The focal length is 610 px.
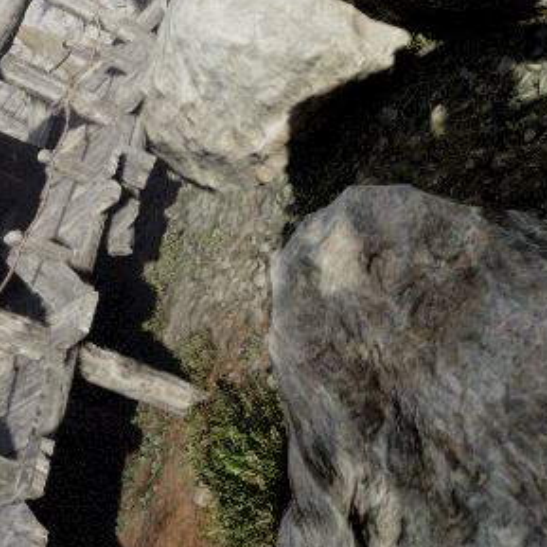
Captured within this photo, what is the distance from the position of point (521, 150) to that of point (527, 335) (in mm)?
4044

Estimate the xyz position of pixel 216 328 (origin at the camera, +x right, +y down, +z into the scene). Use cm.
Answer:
(-79, 71, 829)

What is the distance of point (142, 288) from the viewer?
32.4 ft

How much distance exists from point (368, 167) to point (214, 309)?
9.67 ft

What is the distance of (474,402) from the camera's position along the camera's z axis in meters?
2.13

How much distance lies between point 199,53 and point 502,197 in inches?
168

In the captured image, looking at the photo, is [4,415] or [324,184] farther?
[324,184]

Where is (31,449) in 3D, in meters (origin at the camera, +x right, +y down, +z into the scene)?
(-2.33, 1.66, 5.84)

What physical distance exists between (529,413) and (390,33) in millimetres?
6162

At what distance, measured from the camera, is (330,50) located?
7.01 metres

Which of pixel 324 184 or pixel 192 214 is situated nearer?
pixel 324 184

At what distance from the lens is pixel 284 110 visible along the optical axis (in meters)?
7.66

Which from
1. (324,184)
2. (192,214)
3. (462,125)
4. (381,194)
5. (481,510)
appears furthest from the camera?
(192,214)

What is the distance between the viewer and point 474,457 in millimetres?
2081

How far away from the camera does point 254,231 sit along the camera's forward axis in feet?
27.8

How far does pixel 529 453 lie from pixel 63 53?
18.1 m

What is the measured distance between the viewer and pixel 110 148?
8736 mm

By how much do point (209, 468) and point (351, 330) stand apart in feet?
15.2

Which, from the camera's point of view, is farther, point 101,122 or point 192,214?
point 192,214

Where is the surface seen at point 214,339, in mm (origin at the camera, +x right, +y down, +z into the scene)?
(-811, 854, 8225)

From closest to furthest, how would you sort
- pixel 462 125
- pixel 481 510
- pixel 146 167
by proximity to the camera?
pixel 481 510 < pixel 462 125 < pixel 146 167

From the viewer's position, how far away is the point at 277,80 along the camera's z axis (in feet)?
24.2

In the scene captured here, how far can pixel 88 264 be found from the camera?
7.61m
